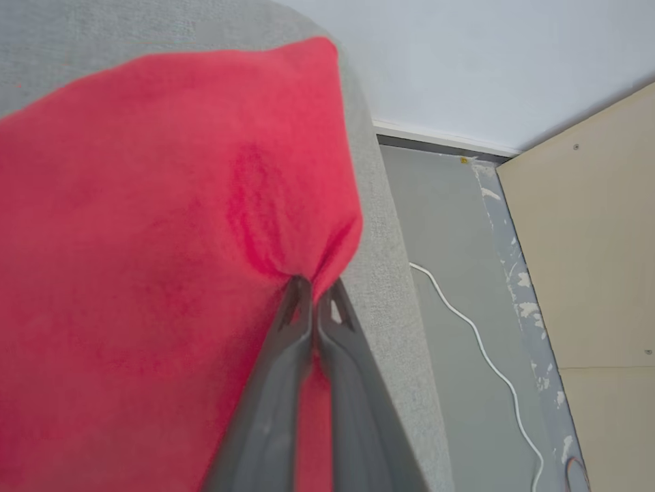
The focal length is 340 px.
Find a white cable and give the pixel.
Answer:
(485, 356)

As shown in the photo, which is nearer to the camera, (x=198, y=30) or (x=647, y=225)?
(x=198, y=30)

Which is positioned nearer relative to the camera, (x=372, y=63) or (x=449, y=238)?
(x=372, y=63)

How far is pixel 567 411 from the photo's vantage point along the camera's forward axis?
0.75 metres

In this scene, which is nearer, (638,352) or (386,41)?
(386,41)

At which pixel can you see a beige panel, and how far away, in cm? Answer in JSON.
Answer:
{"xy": [654, 240], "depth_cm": 65.2}

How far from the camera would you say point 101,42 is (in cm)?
20.6

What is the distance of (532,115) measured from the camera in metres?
0.75

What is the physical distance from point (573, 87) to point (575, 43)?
0.14 meters

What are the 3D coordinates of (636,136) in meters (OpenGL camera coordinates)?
(0.652, 0.232, -0.696)

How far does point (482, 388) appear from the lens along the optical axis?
26.50 inches

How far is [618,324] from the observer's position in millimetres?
692

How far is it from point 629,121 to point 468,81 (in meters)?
0.40

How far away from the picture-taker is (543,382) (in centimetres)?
74.0

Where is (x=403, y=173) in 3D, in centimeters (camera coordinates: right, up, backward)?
(17.8, 16.8, -79.5)

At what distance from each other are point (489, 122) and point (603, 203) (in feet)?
1.04

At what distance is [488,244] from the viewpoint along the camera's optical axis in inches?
33.57

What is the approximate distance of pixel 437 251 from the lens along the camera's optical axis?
2.496 ft

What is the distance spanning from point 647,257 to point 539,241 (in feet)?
0.77

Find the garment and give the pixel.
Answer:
[95, 260]
